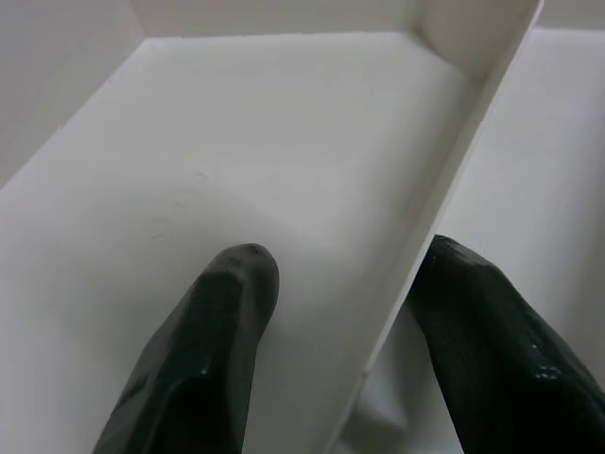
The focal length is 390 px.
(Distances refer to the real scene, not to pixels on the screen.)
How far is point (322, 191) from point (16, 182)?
0.139 metres

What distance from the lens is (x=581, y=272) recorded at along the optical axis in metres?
0.102

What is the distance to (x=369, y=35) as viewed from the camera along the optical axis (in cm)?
16.8

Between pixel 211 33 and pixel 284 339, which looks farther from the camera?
pixel 211 33

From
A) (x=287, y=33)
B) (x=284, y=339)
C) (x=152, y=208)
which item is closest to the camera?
(x=284, y=339)

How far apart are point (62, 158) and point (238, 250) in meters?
0.126

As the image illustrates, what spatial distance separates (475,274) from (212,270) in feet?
0.165

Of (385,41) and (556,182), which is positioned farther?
(385,41)

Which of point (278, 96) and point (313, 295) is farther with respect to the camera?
point (278, 96)

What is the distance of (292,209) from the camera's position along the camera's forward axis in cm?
12.5

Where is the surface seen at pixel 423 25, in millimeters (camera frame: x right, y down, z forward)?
(46, -82, 156)

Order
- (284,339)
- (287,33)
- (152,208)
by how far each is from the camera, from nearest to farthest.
(284,339) → (152,208) → (287,33)

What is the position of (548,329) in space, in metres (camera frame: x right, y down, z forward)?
(0.039, 0.017, 0.062)

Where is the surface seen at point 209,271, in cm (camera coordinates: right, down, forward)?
(-2.0, 0.9, 7.5)

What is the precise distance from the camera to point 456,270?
75 mm

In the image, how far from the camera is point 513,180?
0.118m

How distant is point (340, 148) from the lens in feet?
0.446

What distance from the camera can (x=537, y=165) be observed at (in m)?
0.120

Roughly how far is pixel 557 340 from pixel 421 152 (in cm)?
7.9

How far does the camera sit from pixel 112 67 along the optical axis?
191 mm

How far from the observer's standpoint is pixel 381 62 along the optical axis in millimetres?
157

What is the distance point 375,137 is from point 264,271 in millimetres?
73

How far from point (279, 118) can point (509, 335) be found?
116 mm
